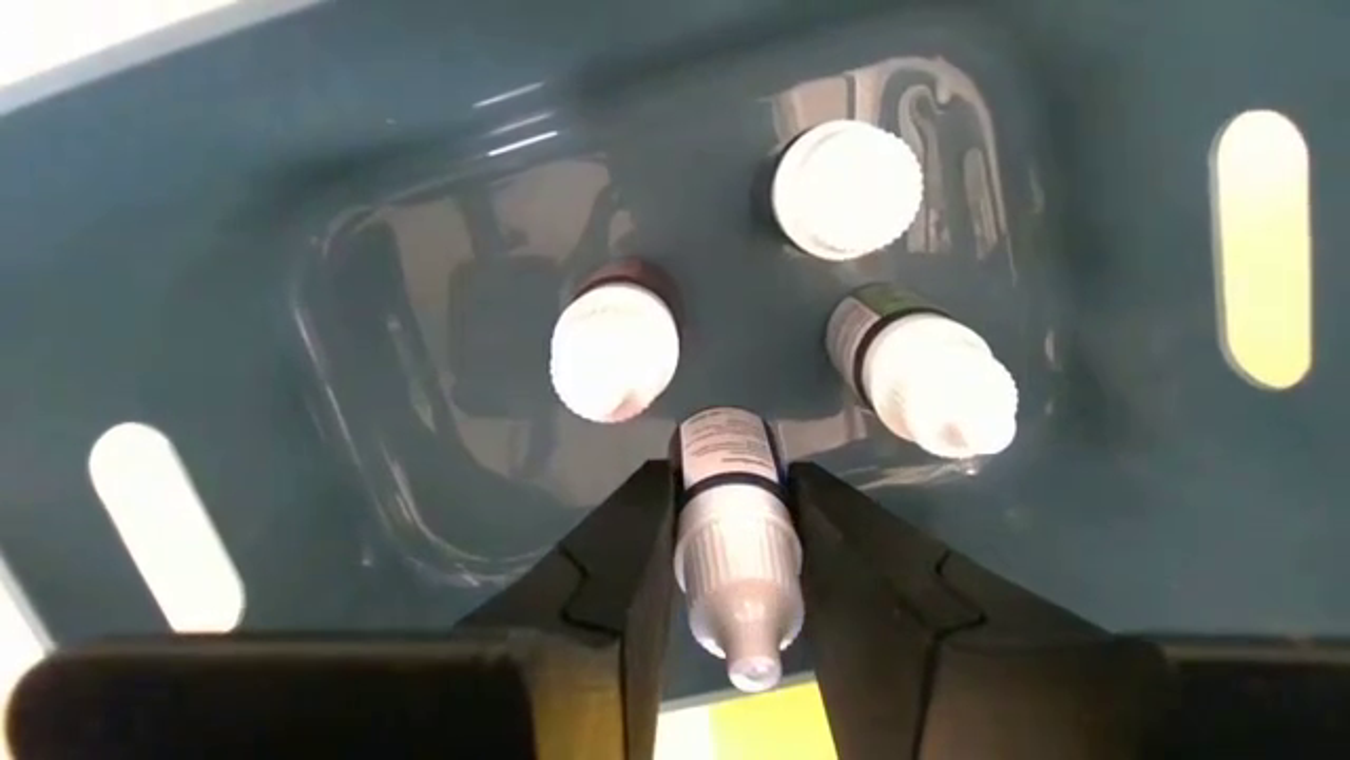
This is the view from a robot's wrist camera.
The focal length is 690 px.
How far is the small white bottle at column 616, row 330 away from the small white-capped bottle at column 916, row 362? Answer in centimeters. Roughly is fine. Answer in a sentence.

From the small white bottle at column 616, row 330 to the small white-capped bottle at column 916, row 362 it is 4 cm.

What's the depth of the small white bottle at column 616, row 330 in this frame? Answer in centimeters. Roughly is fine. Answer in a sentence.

The small white bottle at column 616, row 330 is at a depth of 9 cm.

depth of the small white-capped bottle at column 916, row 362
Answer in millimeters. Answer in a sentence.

The estimated depth of the small white-capped bottle at column 916, row 362 from the camera is 89 mm.

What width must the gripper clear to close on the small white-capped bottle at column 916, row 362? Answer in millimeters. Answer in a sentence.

The width of the small white-capped bottle at column 916, row 362 is 17 mm.

